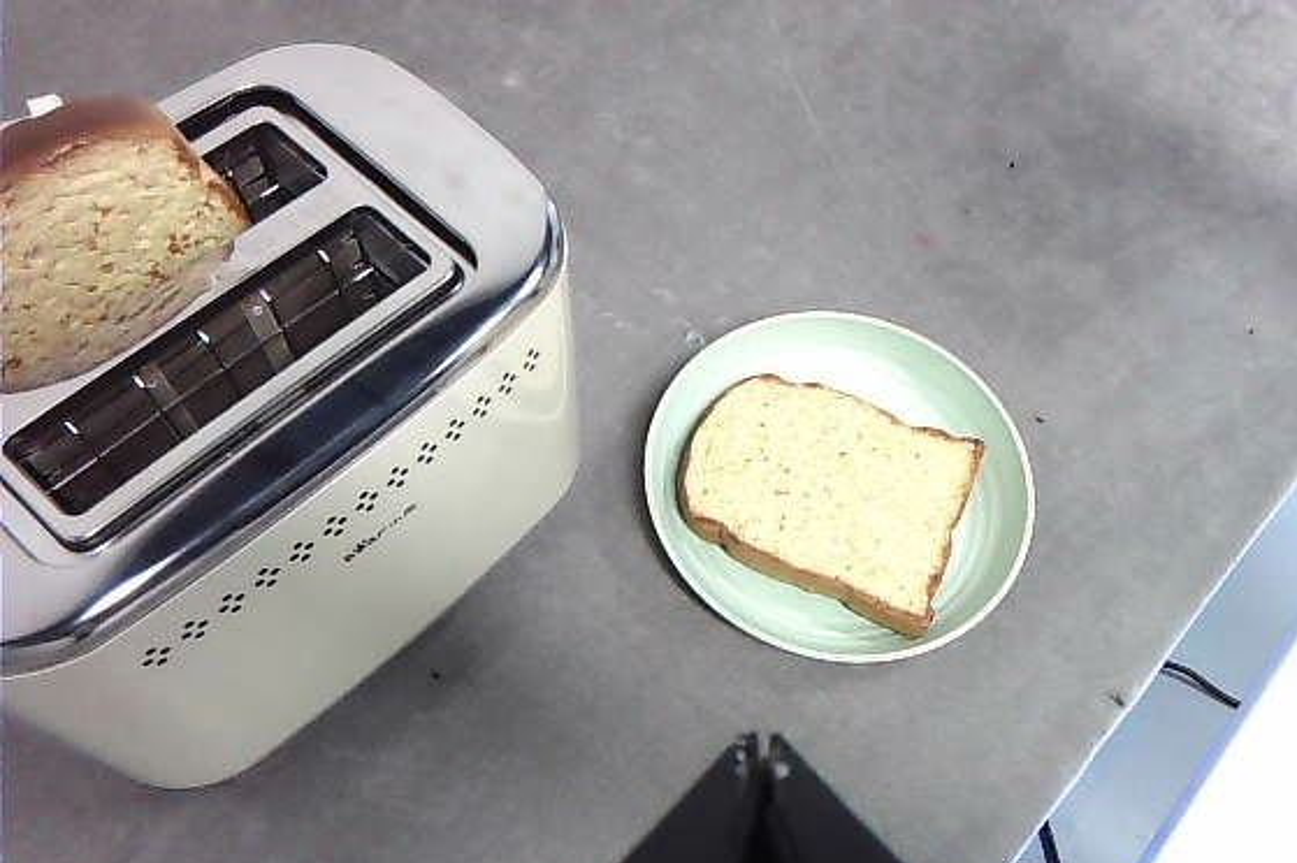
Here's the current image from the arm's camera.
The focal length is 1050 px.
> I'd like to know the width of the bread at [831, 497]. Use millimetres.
Around 138 millimetres across.
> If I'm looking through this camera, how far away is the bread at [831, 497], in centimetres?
The camera is 52.1 centimetres from the bread at [831, 497].
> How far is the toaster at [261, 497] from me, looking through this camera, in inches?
The camera is 12.8 inches from the toaster at [261, 497].
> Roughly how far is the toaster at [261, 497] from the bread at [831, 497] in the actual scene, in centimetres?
Best guess: 27.2 centimetres.
